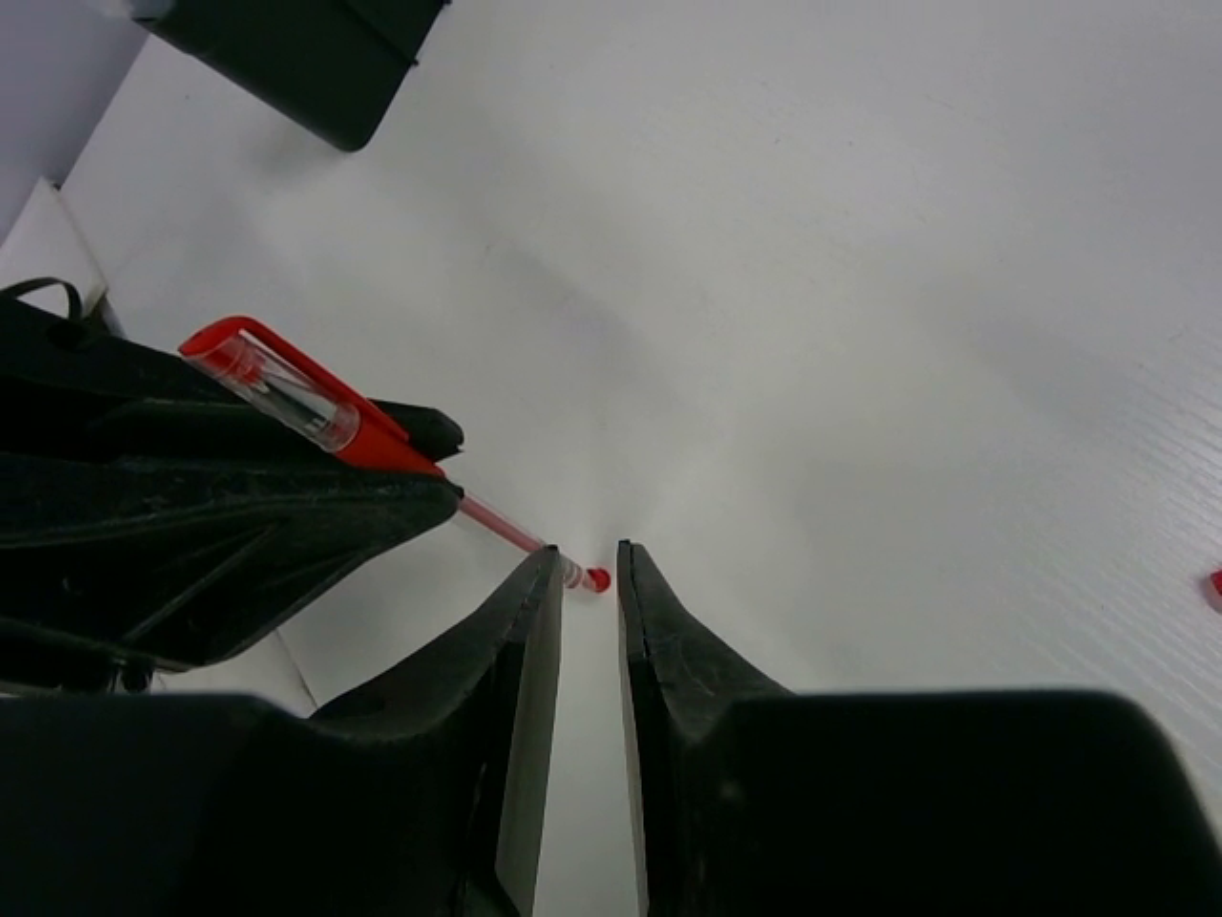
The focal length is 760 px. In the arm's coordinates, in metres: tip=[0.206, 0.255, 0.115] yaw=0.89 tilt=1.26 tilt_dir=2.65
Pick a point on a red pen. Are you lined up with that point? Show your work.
Red pen: pixel (239, 352)
Going straight down, the gripper lands at: (756, 614)
Gap right in the image ≈ -0.042 m
Gap up in the image ≈ 0.034 m
Image right, in the arm's axes = (cos(yaw), sin(yaw)) = (cos(0.89), sin(0.89)) = (0.629, 0.777)
Image up, in the arm's axes = (-sin(yaw), cos(yaw)) = (-0.777, 0.629)
Move = gap right * image right + gap up * image up = -0.042 * (0.629, 0.777) + 0.034 * (-0.777, 0.629) = (-0.053, -0.011) m
Goal = tip + move = (0.206, 0.255) + (-0.053, -0.011) = (0.153, 0.244) m
Length of the move = sqrt((-0.053)^2 + (-0.011)^2) = 0.054 m
Lined up (within 0.02 m)? 0.054 >= 0.02, so no
